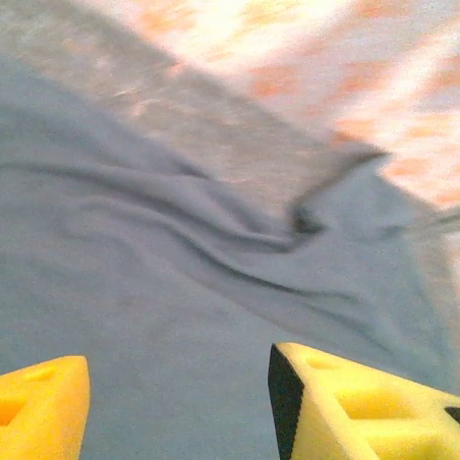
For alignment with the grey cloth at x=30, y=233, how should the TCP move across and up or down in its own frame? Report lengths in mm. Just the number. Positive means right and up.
-95, -49
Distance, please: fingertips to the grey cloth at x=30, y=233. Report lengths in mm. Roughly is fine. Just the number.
188
